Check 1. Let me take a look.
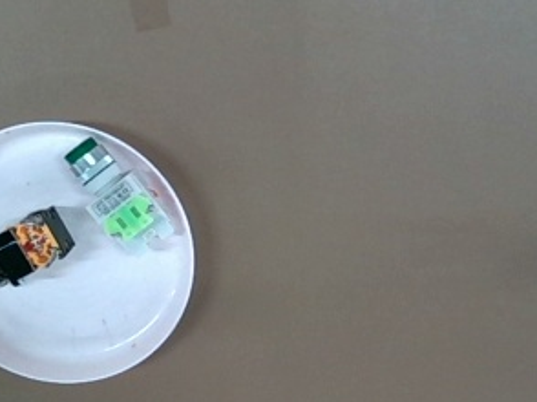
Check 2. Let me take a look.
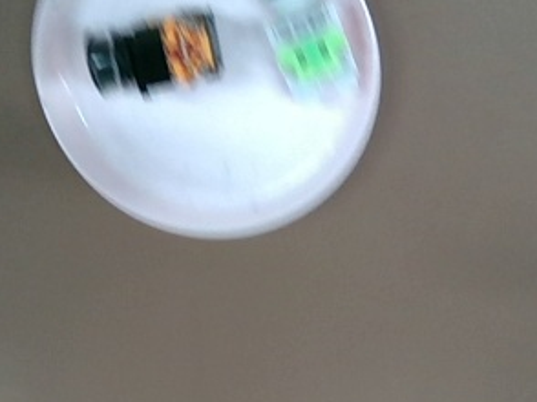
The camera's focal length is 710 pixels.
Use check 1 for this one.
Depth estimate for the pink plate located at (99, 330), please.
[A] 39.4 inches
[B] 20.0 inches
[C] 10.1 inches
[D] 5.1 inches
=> [B] 20.0 inches
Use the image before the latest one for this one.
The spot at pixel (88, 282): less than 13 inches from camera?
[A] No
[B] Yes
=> [A] No
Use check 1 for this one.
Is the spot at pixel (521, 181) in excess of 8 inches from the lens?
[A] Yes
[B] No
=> [A] Yes
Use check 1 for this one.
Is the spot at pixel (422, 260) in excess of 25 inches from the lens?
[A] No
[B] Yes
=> [A] No
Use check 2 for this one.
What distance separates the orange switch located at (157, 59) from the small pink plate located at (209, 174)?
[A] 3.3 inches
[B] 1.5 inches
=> [A] 3.3 inches
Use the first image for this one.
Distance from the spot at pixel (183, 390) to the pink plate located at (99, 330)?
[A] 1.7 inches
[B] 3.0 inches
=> [B] 3.0 inches
